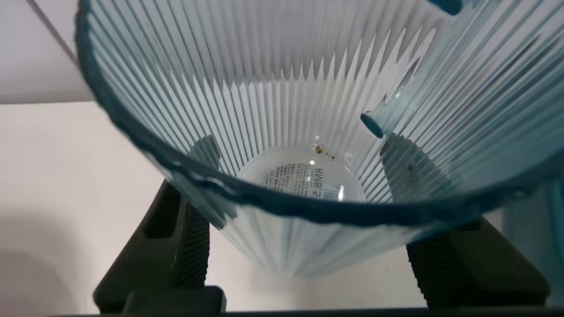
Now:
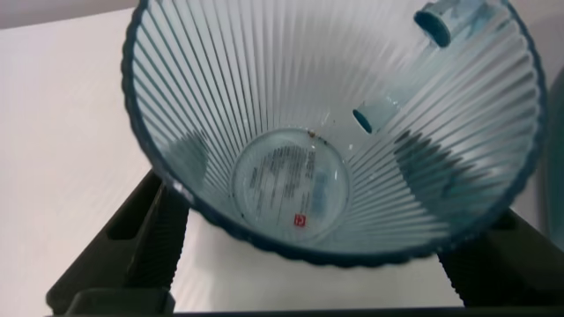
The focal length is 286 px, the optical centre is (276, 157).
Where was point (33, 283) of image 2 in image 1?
hidden
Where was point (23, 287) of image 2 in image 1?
hidden
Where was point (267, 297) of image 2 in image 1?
[324, 282]
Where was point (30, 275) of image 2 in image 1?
hidden
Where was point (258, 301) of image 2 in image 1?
[318, 284]
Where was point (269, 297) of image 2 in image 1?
[325, 282]
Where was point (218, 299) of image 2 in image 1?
[293, 281]
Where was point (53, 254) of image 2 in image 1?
hidden
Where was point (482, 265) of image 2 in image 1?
on the gripper
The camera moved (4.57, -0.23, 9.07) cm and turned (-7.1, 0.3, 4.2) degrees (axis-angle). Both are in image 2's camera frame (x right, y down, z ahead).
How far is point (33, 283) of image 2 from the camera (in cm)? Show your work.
In image 1: hidden, so can't triangulate
Estimated depth ≈ 13.7 cm
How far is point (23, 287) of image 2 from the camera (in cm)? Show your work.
In image 1: hidden, so can't triangulate
Estimated depth ≈ 13.6 cm
